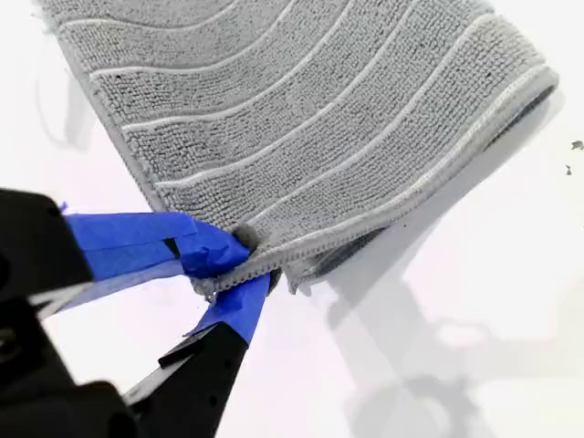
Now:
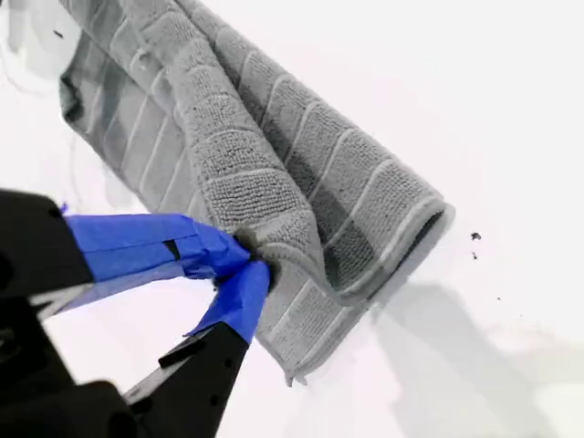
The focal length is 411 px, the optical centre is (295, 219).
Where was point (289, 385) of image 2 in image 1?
[294, 293]
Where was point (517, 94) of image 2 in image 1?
out of view
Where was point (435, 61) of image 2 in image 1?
out of view
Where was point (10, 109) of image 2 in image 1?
out of view
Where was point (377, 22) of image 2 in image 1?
out of view
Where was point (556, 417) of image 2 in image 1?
out of view
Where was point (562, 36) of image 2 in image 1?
out of view
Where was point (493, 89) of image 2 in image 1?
out of view
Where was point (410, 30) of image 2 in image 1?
out of view
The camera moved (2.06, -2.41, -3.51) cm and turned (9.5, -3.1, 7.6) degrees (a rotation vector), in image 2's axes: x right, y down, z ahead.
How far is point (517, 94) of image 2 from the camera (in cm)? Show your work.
In image 1: out of view, so can't triangulate
Depth by eye: about 16.7 cm
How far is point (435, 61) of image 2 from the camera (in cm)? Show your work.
In image 1: out of view, so can't triangulate
Depth by eye: about 18.3 cm
